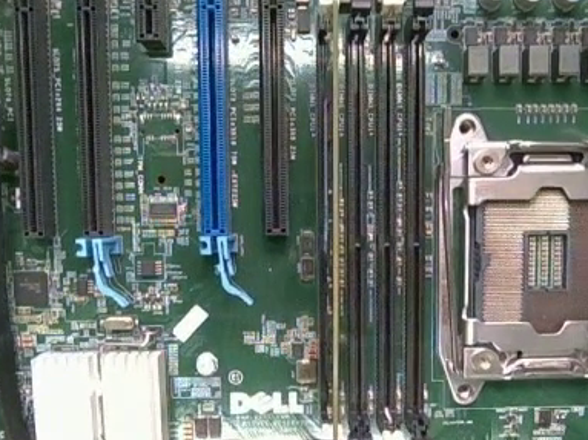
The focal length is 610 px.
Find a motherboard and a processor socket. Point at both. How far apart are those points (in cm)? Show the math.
Motherboard: at (336, 187), depth ≈ 21.2 cm
Processor socket: at (542, 221), depth ≈ 21.3 cm
Gap across the image ≈ 7.4 cm
Depth gap = 21.3 − 21.2 = 0.1 cm
Total distance = √(gap across the image² + depth gap²) = √(7.4² + 0.1²) = 7.4 cm
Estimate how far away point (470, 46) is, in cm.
20.5
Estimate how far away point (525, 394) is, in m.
0.221
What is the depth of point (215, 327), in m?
0.217
